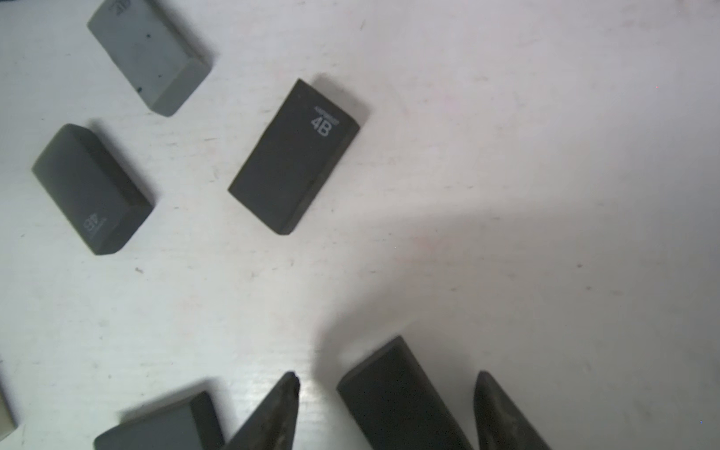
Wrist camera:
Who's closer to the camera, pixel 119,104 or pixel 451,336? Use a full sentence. Weighing pixel 119,104 against pixel 451,336 for camera distance, the nearer is pixel 451,336.
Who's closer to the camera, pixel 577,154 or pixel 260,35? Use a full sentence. Weighing pixel 577,154 against pixel 260,35 for camera distance, the nearer is pixel 577,154.
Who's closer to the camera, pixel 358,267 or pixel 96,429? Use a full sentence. Weighing pixel 358,267 against pixel 96,429 for camera distance, the nearer is pixel 358,267.
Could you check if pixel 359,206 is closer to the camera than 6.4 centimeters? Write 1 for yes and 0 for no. 0
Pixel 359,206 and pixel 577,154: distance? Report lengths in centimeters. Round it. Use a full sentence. Taking depth into account, pixel 359,206 and pixel 577,154 are 7 centimeters apart.
